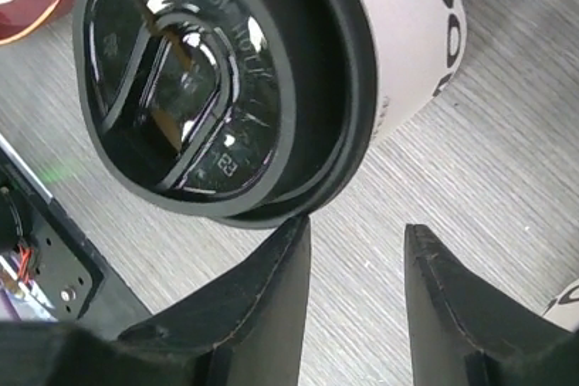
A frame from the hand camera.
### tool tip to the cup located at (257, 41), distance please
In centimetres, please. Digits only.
6

